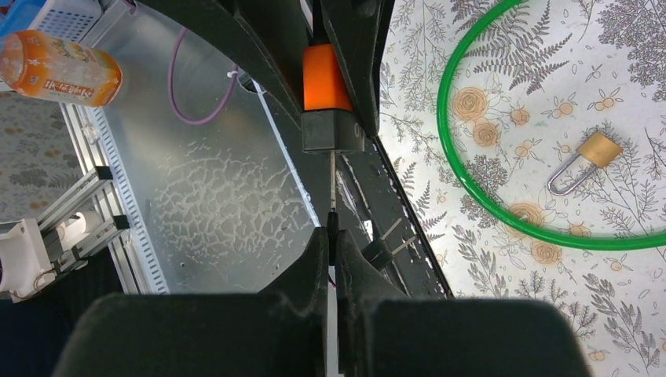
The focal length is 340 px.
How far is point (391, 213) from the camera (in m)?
0.445
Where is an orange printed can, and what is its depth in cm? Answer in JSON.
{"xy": [54, 70], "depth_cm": 53.5}
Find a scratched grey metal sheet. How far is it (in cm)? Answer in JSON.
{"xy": [218, 198], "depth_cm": 55.8}
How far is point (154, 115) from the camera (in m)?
0.612
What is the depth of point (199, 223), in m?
0.580
